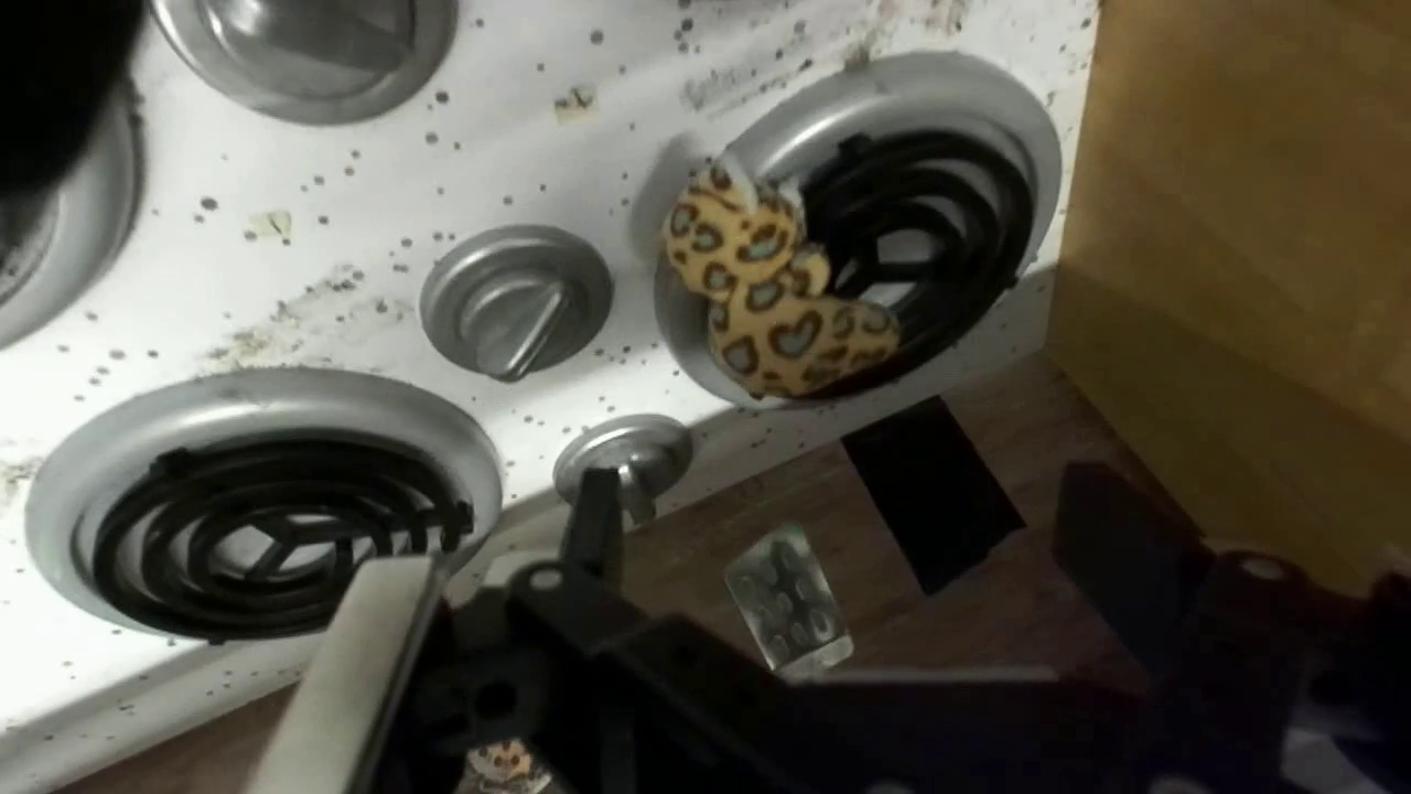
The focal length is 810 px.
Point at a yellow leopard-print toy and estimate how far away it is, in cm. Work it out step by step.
Location: (796, 338)
Edges: (687, 189), (836, 380)
Apparent size = √((836 − 687)² + (380 − 189)²) = 242 px
Real size ≈ 5.8 cm
Depth = focal length × real size / apparent size = 810 × 5.8 / 242 = 19.4 cm
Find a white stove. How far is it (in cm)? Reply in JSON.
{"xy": [526, 139], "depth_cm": 19.4}
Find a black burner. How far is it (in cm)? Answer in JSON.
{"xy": [335, 494], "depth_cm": 24.8}
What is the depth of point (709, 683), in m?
0.086
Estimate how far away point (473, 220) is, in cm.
20.6
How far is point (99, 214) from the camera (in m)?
0.169
